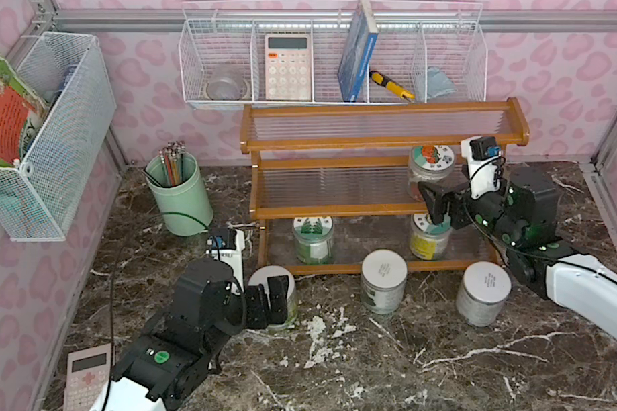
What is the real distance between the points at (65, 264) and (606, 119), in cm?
125.2
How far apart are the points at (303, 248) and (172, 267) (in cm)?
28.4
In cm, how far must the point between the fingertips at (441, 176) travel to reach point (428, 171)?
2.8
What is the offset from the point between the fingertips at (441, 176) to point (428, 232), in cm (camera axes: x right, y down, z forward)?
-0.6, 10.2, 9.6
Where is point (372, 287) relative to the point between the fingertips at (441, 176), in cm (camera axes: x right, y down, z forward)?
-11.7, 19.8, 3.4
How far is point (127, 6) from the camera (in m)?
0.97
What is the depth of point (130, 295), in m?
1.01
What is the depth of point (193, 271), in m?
0.59
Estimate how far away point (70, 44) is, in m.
1.00
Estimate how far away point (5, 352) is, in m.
0.86
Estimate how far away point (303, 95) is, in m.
0.97
